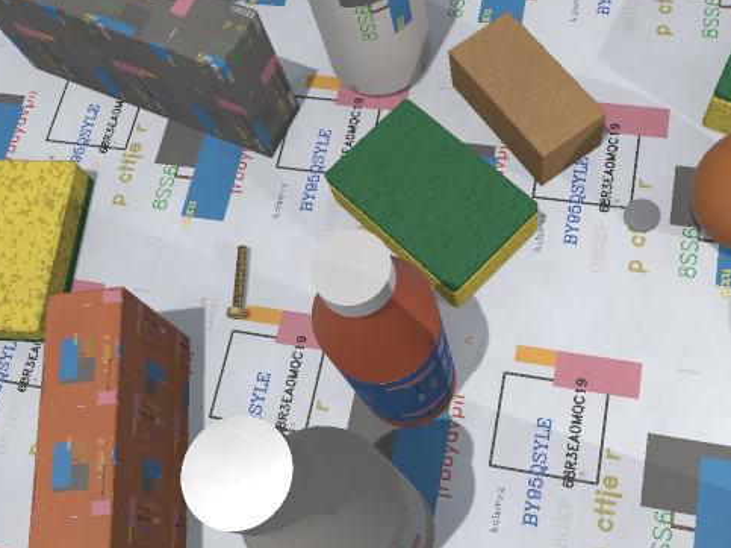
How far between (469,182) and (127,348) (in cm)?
20.0

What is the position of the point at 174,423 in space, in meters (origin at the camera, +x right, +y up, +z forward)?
(-0.103, -0.081, 0.444)

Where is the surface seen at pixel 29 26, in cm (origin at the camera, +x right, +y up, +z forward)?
(-20.1, 14.8, 50.9)

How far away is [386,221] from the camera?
452 mm

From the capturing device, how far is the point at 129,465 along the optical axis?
384 mm

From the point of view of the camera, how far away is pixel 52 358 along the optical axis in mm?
395

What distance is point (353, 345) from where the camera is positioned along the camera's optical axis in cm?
32.2

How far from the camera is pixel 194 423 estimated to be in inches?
18.23

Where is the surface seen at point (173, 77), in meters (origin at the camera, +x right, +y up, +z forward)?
(-0.108, 0.111, 0.475)

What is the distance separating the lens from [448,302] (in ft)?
1.51

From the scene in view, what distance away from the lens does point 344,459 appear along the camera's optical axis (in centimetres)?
27.3

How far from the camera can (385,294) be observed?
0.30 m

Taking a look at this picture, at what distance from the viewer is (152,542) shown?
397 millimetres
